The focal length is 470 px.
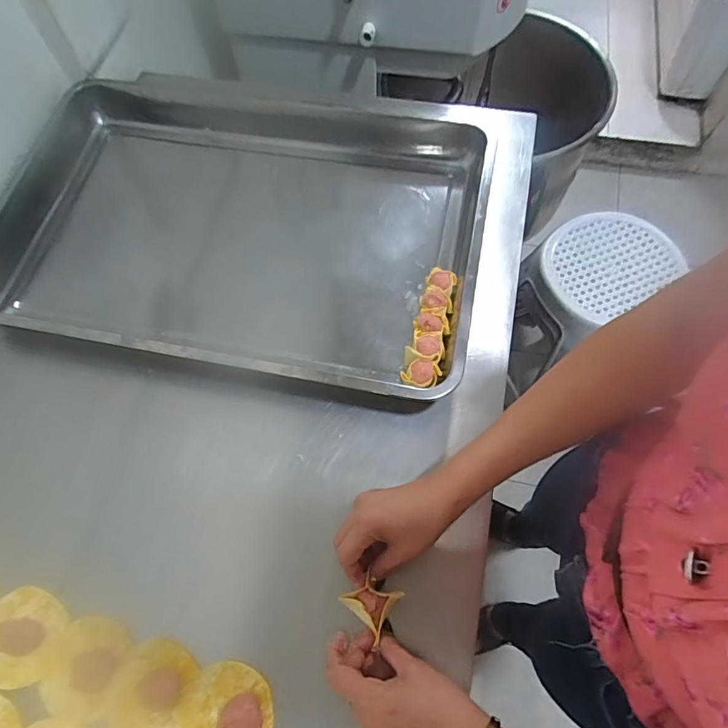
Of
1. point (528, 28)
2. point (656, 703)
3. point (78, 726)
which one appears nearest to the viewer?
point (656, 703)

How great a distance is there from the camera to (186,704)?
38.0 centimetres

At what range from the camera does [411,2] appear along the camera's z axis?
78.1 cm

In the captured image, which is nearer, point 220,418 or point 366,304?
point 220,418

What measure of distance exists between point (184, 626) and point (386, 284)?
16.66 inches

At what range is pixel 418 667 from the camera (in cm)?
35.4

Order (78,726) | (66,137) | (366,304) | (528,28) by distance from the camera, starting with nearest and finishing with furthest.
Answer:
1. (78,726)
2. (366,304)
3. (66,137)
4. (528,28)

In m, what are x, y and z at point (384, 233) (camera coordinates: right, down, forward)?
(0.025, -0.165, 0.622)

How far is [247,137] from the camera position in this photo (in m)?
0.682

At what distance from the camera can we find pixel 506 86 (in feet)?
3.904

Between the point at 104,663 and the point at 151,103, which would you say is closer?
the point at 104,663

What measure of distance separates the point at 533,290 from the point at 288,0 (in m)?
0.662

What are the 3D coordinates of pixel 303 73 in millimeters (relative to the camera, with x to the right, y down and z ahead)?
(-115, -531, 917)

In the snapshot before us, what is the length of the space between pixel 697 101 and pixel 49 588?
6.665 feet

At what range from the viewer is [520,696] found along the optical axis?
103.5 cm

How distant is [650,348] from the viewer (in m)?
0.341

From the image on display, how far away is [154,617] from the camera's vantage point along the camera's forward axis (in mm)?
413

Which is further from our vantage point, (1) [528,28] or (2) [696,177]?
(2) [696,177]

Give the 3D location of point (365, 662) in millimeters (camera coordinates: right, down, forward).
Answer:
(1, 251, 374)

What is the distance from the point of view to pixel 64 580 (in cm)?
42.7

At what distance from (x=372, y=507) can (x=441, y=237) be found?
37.3cm

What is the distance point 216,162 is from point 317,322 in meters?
0.309

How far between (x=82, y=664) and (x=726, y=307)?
58.4cm
